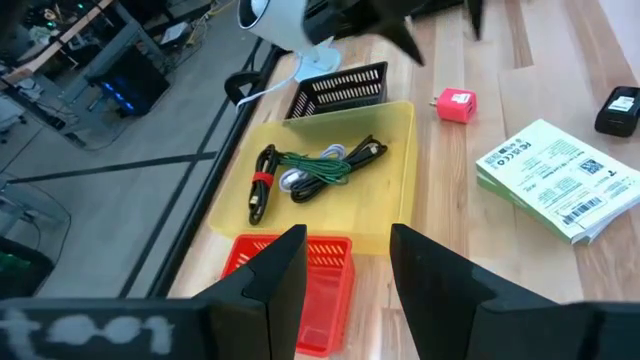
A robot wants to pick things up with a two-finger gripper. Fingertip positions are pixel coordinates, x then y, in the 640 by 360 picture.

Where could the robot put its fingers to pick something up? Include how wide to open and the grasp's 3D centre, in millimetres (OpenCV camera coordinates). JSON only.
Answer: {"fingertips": [[428, 112], [487, 109]], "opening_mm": 74, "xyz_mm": [181, -97, 433]}

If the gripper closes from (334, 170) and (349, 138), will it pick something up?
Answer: No

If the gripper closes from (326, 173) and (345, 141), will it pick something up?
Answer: No

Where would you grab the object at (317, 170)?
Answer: [[312, 186], [341, 152]]

